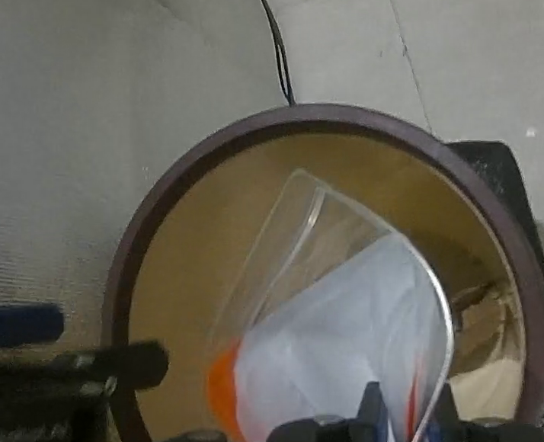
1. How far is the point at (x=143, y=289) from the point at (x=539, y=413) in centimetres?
23.6 centimetres
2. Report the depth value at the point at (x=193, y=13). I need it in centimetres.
70.5 centimetres
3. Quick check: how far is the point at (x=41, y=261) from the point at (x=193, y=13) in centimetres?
43.7 centimetres
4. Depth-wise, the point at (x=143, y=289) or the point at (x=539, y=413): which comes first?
the point at (x=539, y=413)
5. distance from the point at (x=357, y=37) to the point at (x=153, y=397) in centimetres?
70.8 centimetres
